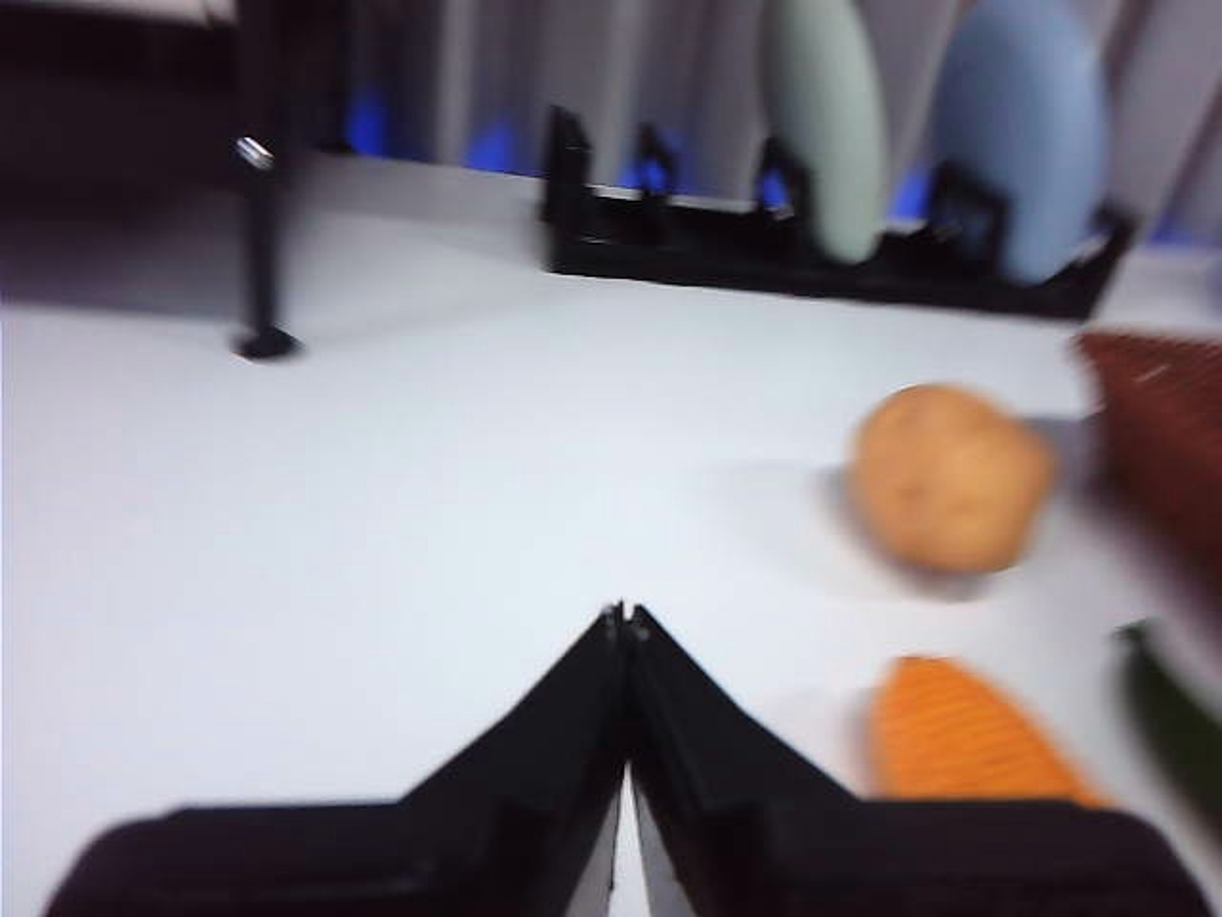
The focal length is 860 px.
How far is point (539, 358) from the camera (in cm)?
45.0
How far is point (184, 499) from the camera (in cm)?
31.0
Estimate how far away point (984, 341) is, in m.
0.583
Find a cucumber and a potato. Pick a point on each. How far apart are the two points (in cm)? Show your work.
Cucumber: at (1180, 734), depth ≈ 27.6 cm
Potato: at (951, 478), depth ≈ 30.6 cm
Difference across the image ≈ 10.1 cm
Depth difference = 30.6 - 27.6 = 3.0 cm
Straight-line distance = sqrt(difference across the image^2 + depth difference^2) = sqrt(10.1^2 + 3.0^2) = 10.5 cm
